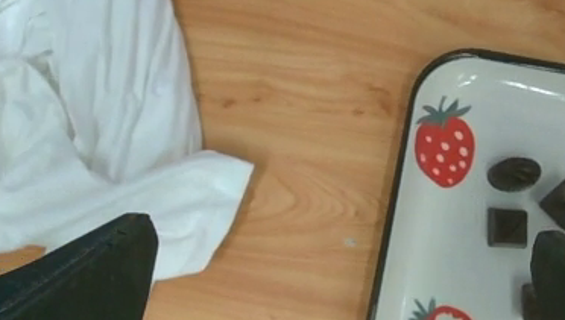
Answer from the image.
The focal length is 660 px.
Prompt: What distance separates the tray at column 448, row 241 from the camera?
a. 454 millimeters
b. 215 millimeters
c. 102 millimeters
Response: a

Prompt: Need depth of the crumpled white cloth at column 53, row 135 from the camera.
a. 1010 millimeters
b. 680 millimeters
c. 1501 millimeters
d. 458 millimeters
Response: d

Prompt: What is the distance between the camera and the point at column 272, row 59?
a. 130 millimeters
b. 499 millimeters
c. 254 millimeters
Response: b

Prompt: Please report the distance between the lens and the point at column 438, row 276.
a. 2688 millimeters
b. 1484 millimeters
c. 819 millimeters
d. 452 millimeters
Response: d

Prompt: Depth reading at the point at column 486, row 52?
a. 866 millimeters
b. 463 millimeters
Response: b

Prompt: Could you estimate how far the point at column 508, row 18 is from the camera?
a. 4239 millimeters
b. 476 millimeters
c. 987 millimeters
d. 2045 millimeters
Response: b

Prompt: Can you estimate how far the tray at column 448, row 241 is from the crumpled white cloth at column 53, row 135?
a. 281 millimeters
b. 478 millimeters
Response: a

